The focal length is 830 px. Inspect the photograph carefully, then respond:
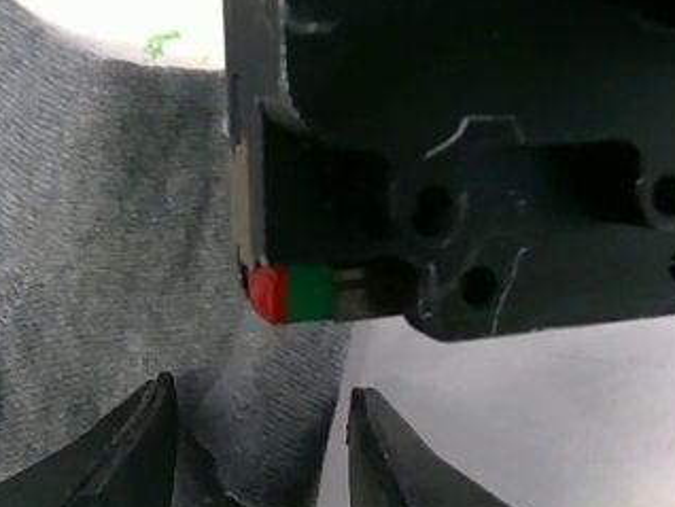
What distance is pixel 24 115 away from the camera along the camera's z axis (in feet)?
0.519

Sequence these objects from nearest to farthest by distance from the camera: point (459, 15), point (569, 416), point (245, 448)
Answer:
point (459, 15) < point (245, 448) < point (569, 416)

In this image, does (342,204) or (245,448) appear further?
(245,448)

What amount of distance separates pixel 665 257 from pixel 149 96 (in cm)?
11.5

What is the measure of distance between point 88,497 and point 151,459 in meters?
0.031

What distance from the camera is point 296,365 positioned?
0.156m

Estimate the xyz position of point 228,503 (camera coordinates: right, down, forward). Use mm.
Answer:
(-21, 48, 157)

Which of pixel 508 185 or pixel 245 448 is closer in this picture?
pixel 508 185

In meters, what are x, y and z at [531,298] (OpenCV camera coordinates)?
(0.015, 0.004, 0.067)

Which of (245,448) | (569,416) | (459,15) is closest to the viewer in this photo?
(459,15)

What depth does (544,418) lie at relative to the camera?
17.2cm

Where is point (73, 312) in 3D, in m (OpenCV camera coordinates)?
(-0.051, 0.011, 0.156)

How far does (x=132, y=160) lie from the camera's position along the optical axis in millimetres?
160

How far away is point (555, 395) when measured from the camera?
173 millimetres

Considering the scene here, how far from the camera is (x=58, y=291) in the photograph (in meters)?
0.156

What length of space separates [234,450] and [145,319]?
0.031 metres

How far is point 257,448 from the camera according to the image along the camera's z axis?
15.2 centimetres

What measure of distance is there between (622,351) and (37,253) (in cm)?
12.0

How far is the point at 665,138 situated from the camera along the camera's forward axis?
0.206 ft

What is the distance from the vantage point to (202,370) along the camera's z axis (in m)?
0.159

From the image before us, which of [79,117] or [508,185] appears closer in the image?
[508,185]

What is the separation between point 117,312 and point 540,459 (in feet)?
0.298
